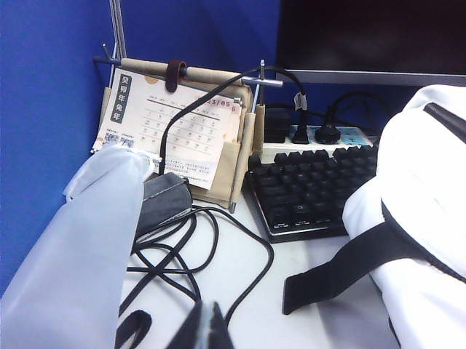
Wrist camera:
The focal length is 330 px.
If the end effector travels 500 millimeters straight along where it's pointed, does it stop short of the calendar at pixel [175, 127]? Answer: No
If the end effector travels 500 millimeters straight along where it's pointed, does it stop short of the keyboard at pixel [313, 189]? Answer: No
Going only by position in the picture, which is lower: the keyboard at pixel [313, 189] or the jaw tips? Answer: In the picture, the jaw tips appear lower than the keyboard at pixel [313, 189].
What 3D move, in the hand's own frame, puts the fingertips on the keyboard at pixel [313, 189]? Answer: It's 3.6 inches to the right, 4.7 inches down and 10.3 inches forward in the gripper's frame.
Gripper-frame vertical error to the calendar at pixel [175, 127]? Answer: It's 2.5 inches down.
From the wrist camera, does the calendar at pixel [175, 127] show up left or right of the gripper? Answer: From what I can see, left.
